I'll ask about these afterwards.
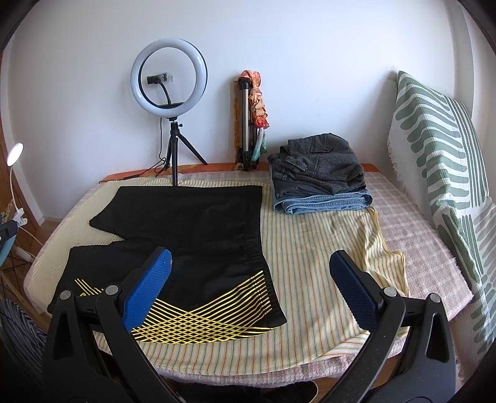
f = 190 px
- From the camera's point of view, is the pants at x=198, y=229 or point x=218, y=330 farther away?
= pants at x=198, y=229
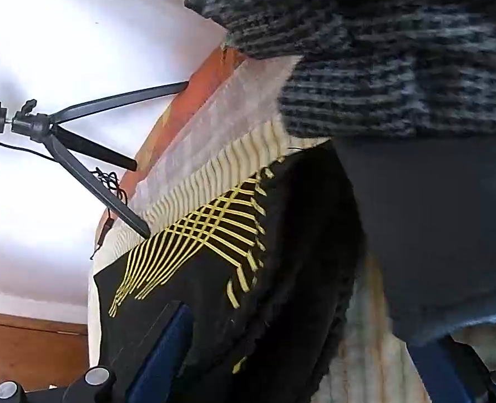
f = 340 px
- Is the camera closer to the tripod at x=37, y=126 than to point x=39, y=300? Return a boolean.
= True
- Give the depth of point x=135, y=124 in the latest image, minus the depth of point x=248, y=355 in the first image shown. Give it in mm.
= 248
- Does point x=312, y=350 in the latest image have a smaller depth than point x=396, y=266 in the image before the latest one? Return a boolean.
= True
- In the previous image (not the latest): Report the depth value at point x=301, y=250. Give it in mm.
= 345
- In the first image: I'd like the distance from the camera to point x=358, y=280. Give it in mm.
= 73
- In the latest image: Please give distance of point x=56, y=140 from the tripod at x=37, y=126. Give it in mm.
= 29
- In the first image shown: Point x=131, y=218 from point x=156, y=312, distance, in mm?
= 277
